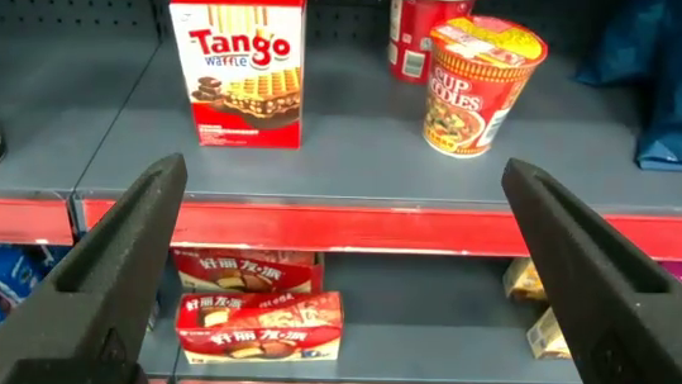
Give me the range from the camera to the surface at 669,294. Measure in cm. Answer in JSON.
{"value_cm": 8.0}
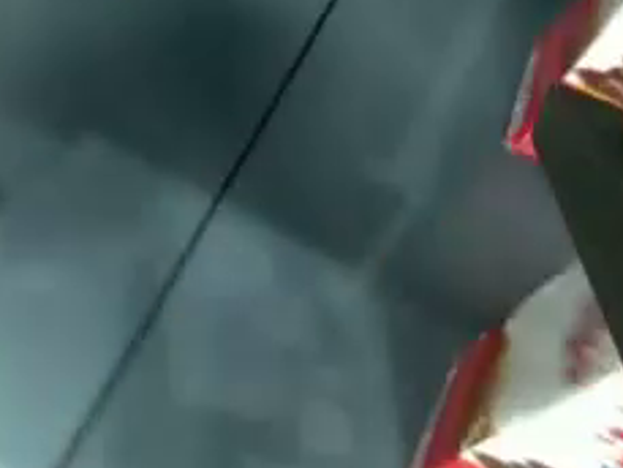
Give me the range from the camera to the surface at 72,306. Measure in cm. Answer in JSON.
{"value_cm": 30.7}
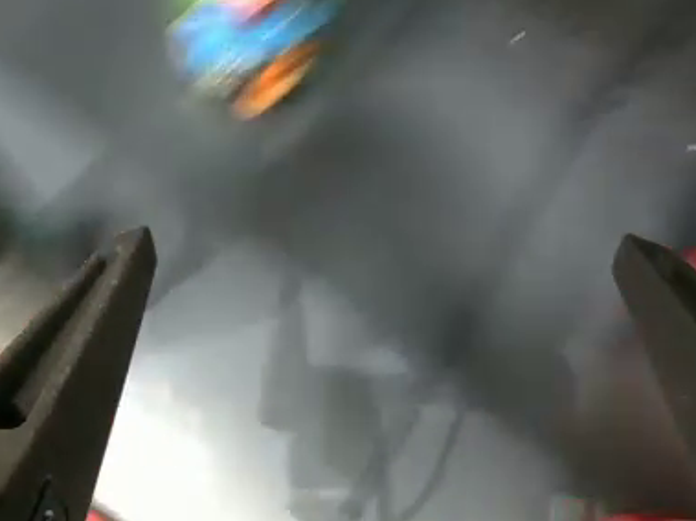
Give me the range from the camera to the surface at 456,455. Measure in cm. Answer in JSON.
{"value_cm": 27.4}
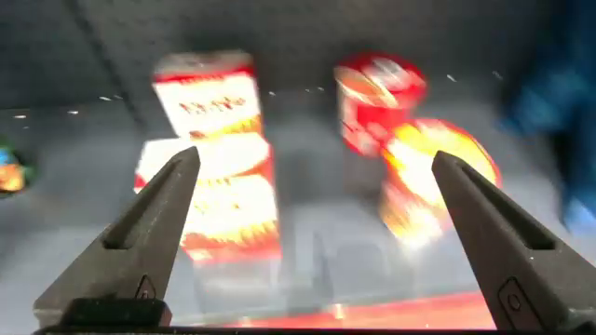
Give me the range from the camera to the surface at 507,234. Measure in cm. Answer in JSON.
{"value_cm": 8.0}
